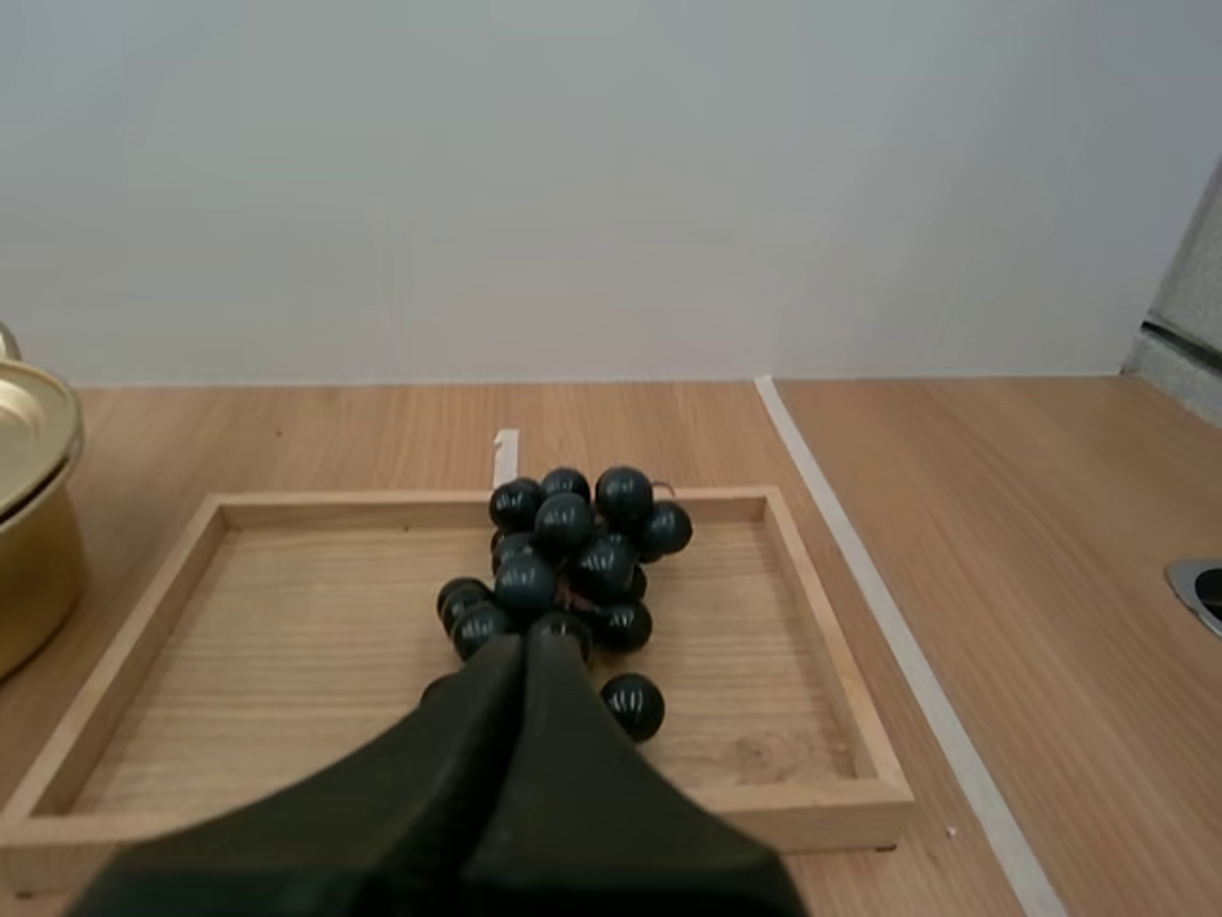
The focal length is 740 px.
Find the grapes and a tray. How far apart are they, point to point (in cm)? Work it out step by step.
Grapes: pixel (571, 545), depth ≈ 26.3 cm
Tray: pixel (249, 671), depth ≈ 26.9 cm
Offset across the image ≈ 12.7 cm
Depth offset = 26.9 - 26.3 = 0.6 cm
Straight-line distance = √(offset across the image² + depth offset²) = √(12.7² + 0.6²) = 12.7 cm
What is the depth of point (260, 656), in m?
0.28
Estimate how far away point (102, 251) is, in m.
0.41
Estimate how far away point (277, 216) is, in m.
0.41
